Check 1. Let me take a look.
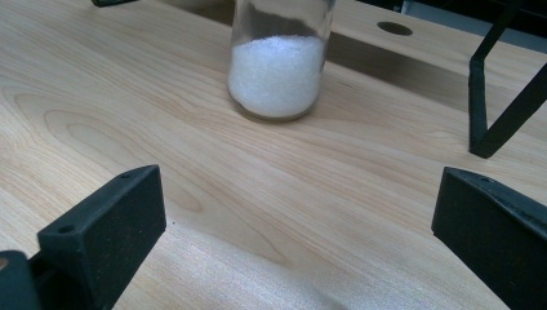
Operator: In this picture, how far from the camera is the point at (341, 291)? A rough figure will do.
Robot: ~103 millimetres.
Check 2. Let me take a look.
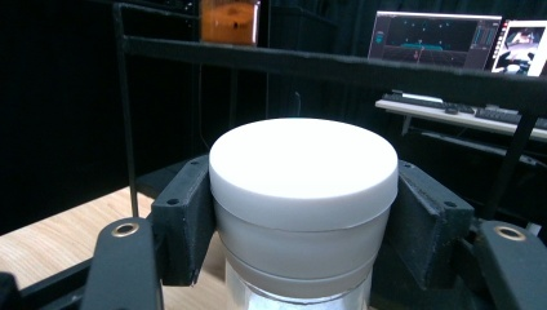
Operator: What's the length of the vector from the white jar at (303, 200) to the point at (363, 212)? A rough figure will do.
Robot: ~16 millimetres.
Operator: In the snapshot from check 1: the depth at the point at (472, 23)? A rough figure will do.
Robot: ~1292 millimetres.
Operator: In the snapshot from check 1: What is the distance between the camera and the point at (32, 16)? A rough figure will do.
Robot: ~225 millimetres.
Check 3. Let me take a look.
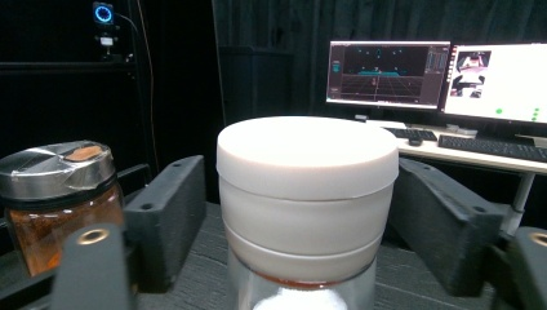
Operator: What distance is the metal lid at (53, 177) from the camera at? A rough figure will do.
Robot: ~137 millimetres.
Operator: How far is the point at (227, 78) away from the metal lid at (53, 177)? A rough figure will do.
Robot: ~1373 millimetres.
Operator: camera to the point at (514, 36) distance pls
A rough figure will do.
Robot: ~1399 millimetres.
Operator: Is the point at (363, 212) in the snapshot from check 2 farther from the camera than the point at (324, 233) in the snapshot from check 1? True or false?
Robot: False.
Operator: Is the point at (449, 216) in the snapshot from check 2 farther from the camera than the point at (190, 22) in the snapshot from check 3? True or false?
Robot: False.
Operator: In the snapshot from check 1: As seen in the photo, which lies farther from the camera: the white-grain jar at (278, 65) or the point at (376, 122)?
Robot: The point at (376, 122).
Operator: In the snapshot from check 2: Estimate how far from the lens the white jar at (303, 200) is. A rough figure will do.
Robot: ~64 millimetres.
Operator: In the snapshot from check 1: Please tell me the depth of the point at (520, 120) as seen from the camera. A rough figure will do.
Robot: ~147 millimetres.
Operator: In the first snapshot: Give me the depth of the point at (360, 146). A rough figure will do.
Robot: ~164 millimetres.
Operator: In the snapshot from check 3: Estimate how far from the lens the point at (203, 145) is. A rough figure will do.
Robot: ~1352 millimetres.
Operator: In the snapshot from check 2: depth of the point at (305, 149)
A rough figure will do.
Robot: ~84 millimetres.
